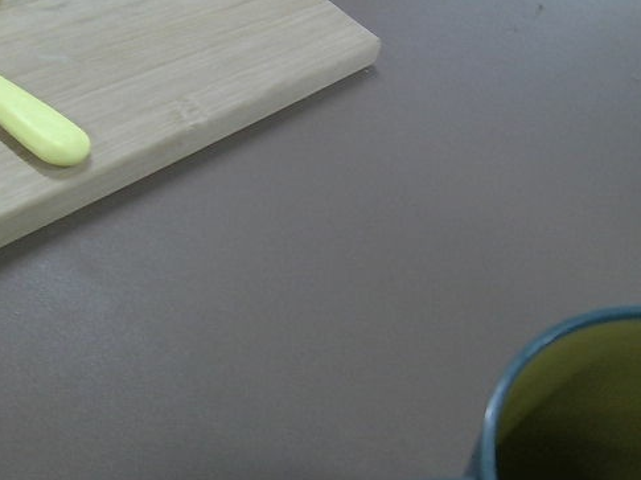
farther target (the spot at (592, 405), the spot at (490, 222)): spot at (490, 222)
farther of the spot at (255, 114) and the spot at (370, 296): spot at (255, 114)
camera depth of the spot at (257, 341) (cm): 23.5
